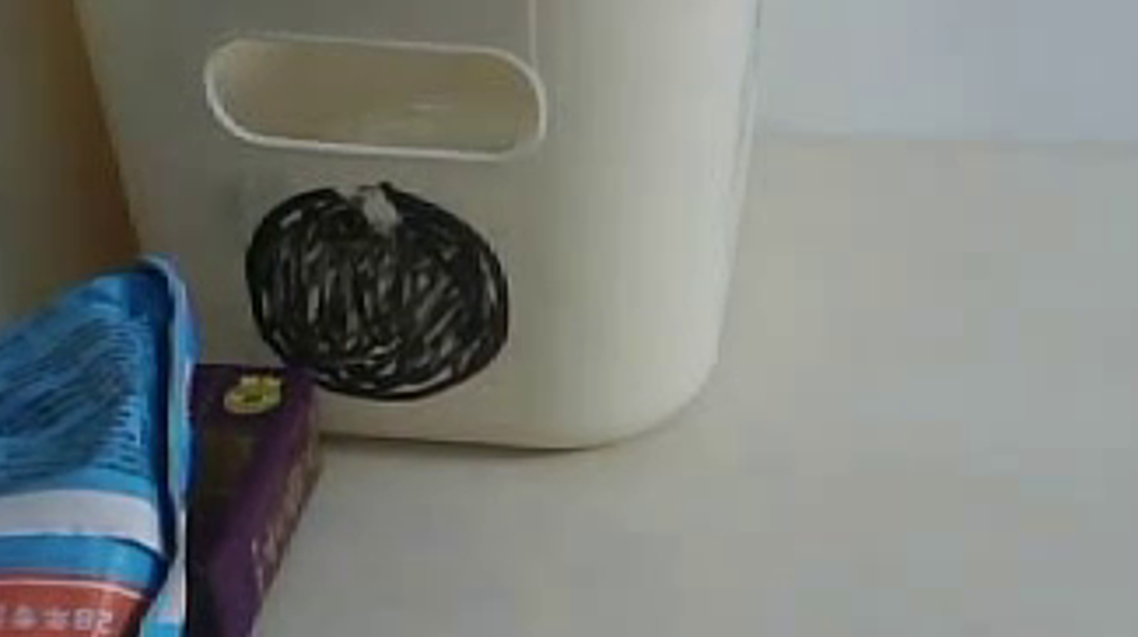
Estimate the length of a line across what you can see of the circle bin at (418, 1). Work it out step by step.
Actual span ≈ 15.6 cm
Edge pixels: (106, 98), (747, 98)
Span in pixels = 747 − 106 = 641 px
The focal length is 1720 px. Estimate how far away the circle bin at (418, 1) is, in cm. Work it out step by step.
Distance = focal length × actual span ÷ span in pixels = 1720 × 15.6 ÷ 641 = 41.9 cm
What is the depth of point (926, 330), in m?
0.539
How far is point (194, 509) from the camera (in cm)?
39.9
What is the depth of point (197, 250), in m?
0.438
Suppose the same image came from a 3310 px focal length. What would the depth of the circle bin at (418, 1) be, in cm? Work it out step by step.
Distance = focal length × actual span ÷ span in pixels = 3310 × 15.6 ÷ 641 = 80.6 cm
